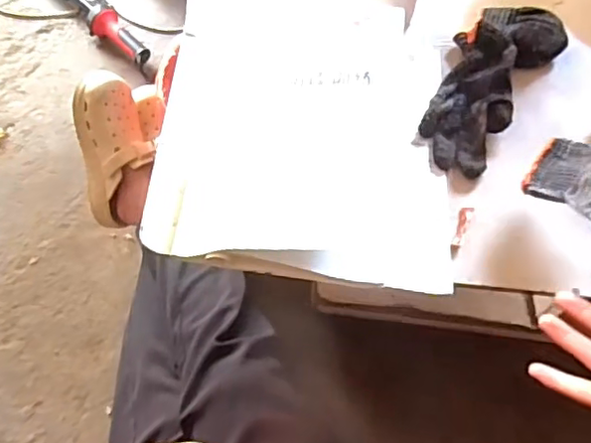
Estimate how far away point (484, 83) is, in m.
0.62
